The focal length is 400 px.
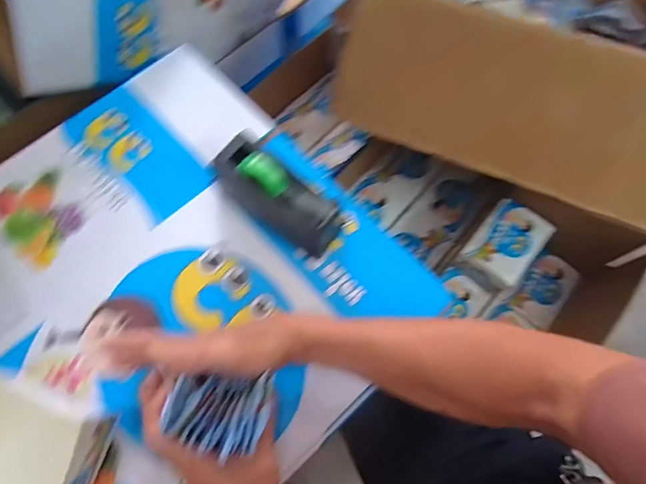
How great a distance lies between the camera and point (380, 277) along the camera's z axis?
18.04 inches

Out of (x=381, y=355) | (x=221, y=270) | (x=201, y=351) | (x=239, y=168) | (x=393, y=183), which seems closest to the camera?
(x=201, y=351)

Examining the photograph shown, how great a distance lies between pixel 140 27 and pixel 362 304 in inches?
21.01

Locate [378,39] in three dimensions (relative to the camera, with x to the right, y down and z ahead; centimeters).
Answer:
(6.1, -22.9, 46.3)

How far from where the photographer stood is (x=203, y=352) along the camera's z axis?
0.304 meters

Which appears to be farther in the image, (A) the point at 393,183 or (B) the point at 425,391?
(A) the point at 393,183

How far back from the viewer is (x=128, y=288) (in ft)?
1.468

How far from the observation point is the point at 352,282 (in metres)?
0.459

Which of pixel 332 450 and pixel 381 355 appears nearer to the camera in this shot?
pixel 381 355

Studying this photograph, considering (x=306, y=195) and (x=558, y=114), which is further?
(x=558, y=114)

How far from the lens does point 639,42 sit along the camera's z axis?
2.265 ft

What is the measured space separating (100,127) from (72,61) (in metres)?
0.127

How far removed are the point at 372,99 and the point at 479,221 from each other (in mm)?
363

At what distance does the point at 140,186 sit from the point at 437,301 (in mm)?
378

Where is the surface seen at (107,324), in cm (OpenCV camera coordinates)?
(-23.6, 9.0, 42.7)

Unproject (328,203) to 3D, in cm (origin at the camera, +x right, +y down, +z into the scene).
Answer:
(0.6, -4.0, 42.2)

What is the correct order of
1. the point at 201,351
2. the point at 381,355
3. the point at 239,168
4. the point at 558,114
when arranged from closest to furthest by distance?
the point at 201,351 → the point at 381,355 → the point at 239,168 → the point at 558,114

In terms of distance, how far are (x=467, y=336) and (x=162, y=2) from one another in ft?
2.068

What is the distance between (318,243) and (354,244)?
4.1cm

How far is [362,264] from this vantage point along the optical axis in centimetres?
46.3

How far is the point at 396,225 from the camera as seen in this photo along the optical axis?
0.757 m

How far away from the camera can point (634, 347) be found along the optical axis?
1119 mm

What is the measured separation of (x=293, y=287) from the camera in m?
0.453
